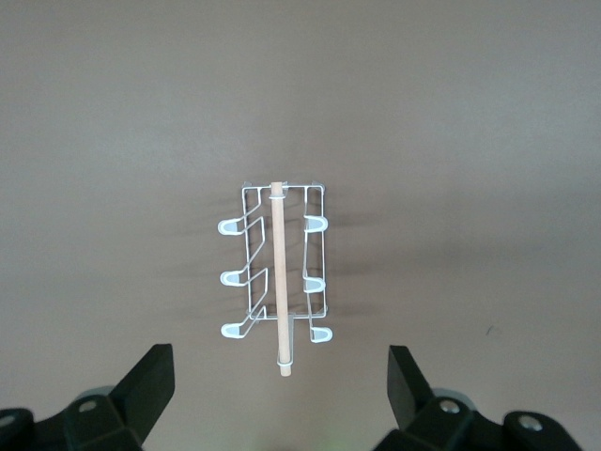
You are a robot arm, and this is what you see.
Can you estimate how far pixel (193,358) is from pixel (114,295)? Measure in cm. 17.9
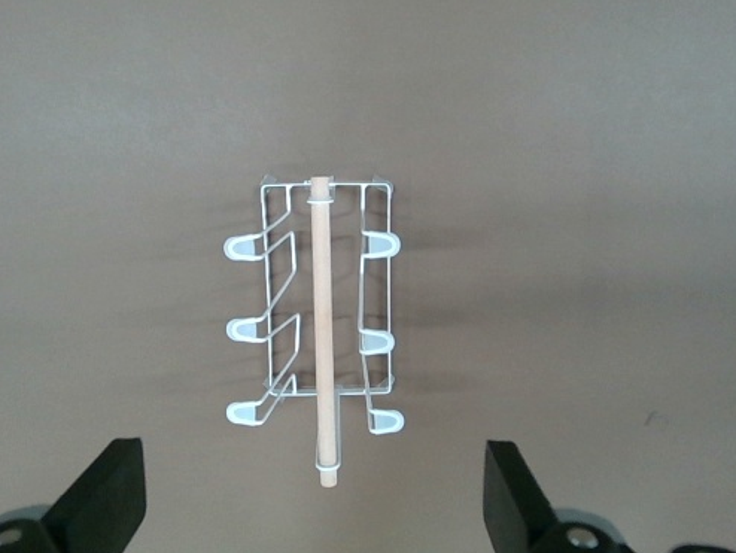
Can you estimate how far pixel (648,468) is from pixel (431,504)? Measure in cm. 25.4
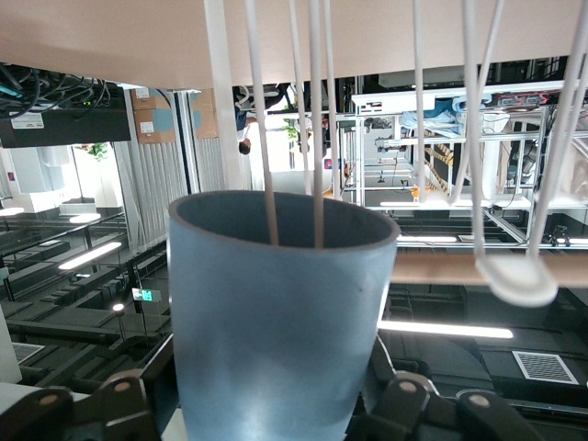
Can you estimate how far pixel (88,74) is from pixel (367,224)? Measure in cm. 63.0
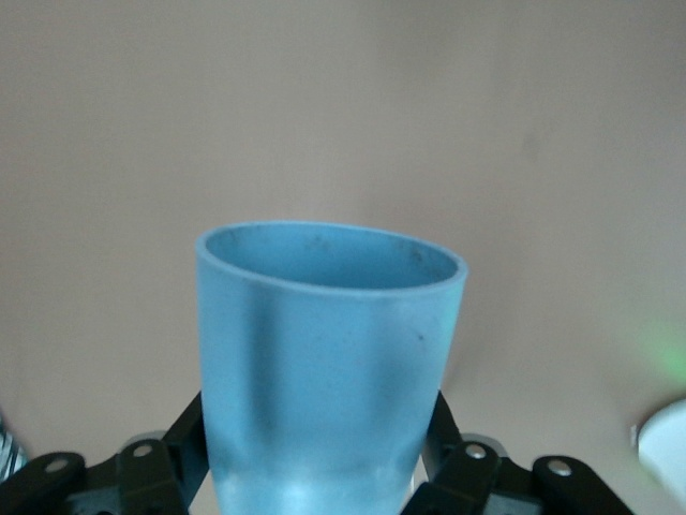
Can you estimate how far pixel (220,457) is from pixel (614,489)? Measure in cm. 77.8
